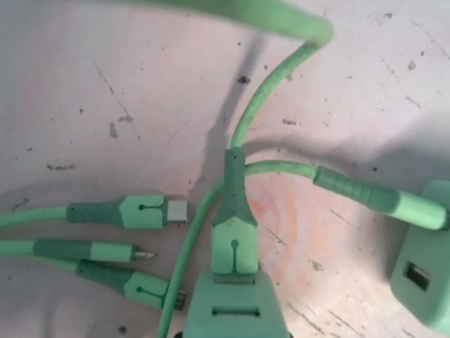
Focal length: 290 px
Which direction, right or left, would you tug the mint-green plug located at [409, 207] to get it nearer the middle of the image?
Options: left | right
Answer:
left
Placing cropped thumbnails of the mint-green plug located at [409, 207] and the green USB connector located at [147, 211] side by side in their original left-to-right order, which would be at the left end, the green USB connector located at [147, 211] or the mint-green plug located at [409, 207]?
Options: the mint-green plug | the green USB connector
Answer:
the green USB connector
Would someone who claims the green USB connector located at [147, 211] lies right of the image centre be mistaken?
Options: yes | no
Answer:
yes
